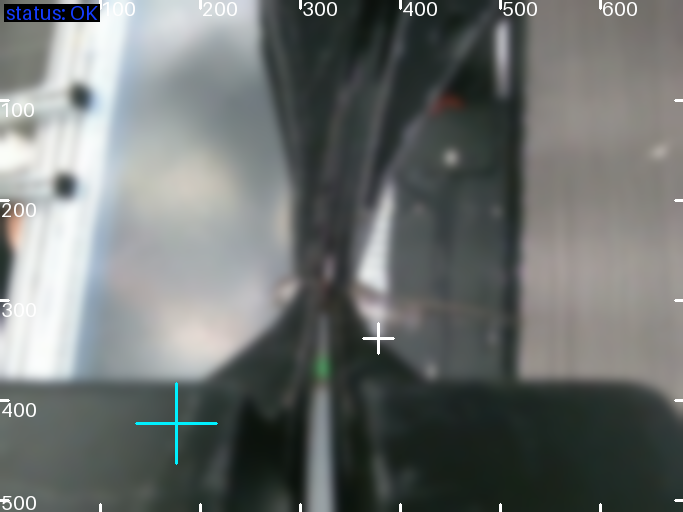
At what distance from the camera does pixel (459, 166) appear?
17.6 inches
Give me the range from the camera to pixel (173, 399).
1.5 inches
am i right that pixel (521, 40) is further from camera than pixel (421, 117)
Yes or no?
Yes
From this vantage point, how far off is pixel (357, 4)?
3.7 inches
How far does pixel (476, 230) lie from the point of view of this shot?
17.3 inches
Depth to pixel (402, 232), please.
18.2 inches
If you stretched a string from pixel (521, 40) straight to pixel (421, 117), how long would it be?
15.8 inches
